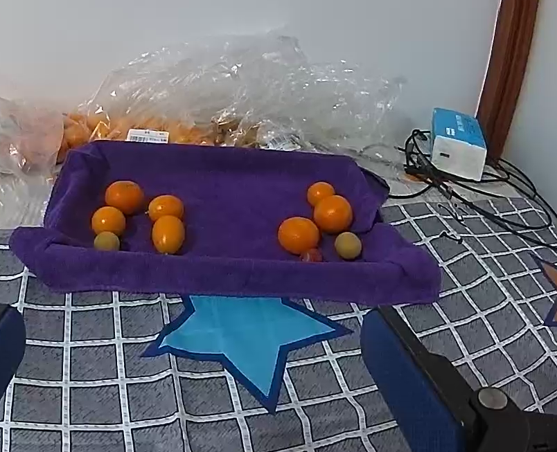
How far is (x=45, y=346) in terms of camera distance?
29.2 cm

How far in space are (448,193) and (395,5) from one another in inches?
12.20

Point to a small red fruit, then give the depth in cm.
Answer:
[310, 256], 40.4 cm

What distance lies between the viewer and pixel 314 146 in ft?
1.862

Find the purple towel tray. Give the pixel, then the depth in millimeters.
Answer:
(228, 263), 358 millimeters

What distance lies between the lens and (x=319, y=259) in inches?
15.89

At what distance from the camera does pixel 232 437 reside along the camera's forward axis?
10.49 inches

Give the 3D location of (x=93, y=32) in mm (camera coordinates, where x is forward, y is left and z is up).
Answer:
(517, 254, 275)

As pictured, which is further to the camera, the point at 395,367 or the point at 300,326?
the point at 300,326

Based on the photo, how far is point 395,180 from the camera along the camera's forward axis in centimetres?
58.8

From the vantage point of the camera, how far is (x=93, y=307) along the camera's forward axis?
33.7 cm

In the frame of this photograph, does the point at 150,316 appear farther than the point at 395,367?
Yes

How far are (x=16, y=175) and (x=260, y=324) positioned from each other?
1.038 feet

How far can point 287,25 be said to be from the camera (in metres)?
0.588

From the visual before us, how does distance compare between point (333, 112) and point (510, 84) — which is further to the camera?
point (510, 84)

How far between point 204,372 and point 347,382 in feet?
0.367

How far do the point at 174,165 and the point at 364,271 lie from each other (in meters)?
0.266

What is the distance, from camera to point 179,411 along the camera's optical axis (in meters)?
0.271

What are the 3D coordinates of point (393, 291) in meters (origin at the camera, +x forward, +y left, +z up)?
(0.392, -0.110, -0.063)
